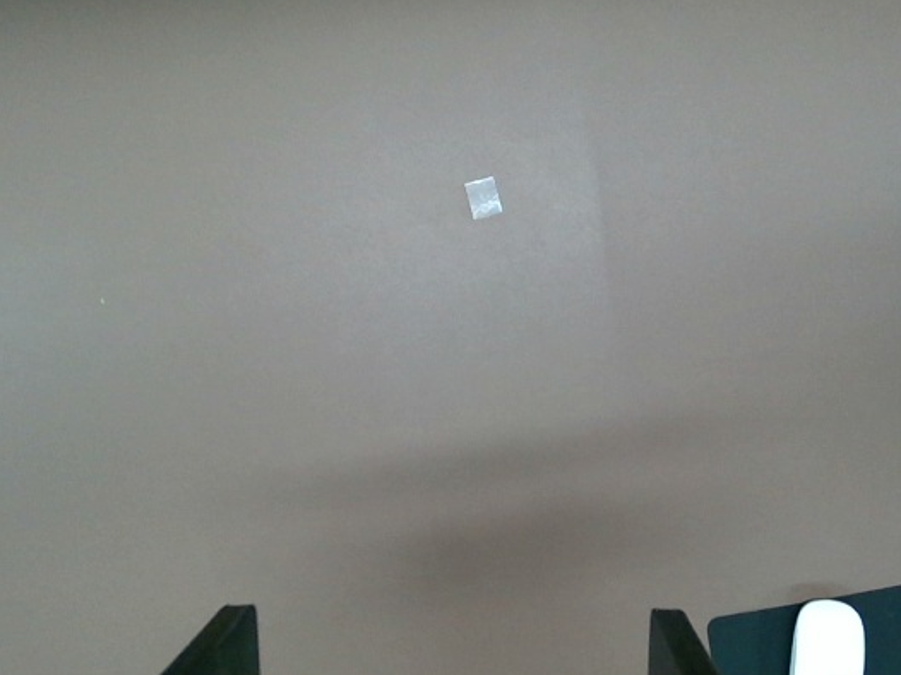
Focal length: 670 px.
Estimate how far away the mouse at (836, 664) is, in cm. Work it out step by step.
Physical size ≈ 6.1 cm
Endpoints: (792, 661), (864, 666)
Size in the image = √((864 - 792)² + (666 - 661)²) = 72 px
Depth = focal length × physical size / size in the image = 670 × 6.1 / 72 = 56.8 cm
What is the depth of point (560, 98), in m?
0.523
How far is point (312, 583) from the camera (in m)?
0.564
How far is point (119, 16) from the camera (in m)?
0.516
